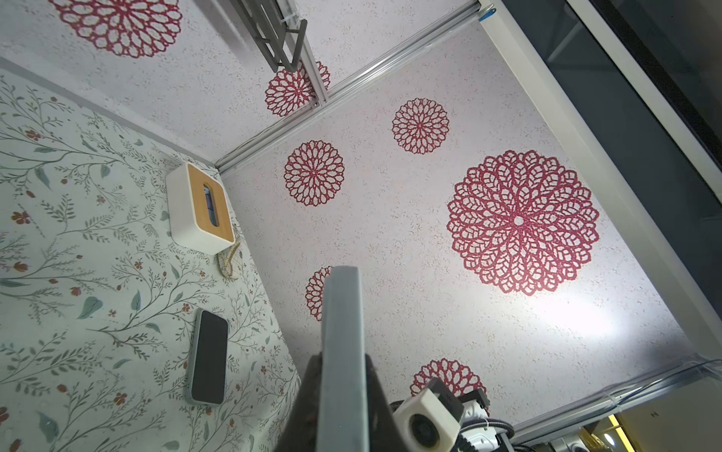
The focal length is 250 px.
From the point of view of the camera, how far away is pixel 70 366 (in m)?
0.285

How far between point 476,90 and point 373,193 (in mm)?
424

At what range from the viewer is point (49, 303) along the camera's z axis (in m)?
0.293

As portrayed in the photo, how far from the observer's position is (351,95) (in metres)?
0.831

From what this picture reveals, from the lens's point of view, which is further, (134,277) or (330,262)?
(330,262)

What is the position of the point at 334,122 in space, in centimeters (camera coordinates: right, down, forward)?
(-1.8, -31.7, 84.4)

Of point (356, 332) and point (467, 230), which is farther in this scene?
point (467, 230)

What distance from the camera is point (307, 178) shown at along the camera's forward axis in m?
0.848

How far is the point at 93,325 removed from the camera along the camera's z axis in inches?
12.74

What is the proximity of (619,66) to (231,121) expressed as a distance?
212.3 centimetres

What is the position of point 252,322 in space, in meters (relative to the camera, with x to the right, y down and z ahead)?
(-0.219, 0.230, 0.634)

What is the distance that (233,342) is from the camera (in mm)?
542

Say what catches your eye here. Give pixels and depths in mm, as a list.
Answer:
- phone [341,352]: 67 mm

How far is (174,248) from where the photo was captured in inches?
20.05

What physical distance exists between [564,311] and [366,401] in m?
0.885

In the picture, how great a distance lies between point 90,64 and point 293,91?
0.445 m

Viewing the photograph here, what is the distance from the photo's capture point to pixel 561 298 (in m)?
0.690

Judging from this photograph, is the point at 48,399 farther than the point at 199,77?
No
